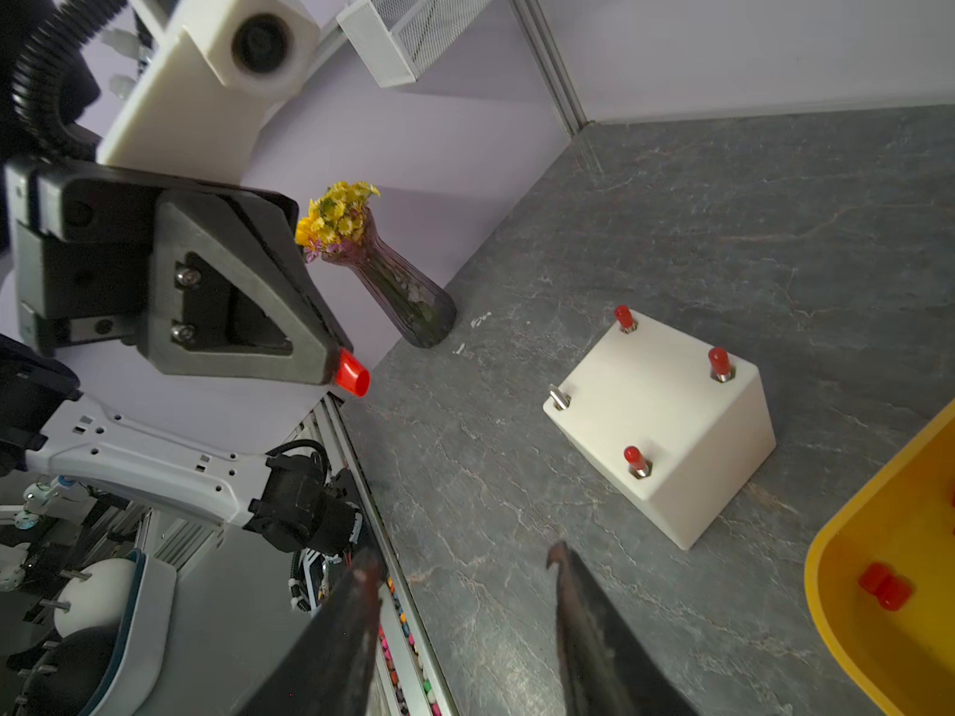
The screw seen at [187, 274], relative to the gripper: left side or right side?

I'm going with left.

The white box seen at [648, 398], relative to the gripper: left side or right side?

I'm going with right.

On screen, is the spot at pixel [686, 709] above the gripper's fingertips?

No.

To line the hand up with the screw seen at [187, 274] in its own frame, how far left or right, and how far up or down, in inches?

Go 3.5 in left and 2.0 in up.

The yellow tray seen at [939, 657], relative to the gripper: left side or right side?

I'm going with right.

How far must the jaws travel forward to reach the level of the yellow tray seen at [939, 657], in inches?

It's 2.6 in.

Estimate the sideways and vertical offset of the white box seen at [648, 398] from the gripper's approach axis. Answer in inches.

Move 5.1 in right and 2.7 in down.

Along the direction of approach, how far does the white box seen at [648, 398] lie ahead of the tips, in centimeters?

Around 17.7 cm forward.

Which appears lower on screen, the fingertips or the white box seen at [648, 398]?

The fingertips are lower in the image.

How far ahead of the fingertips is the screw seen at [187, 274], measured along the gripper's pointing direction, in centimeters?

Estimated 6.2 cm.

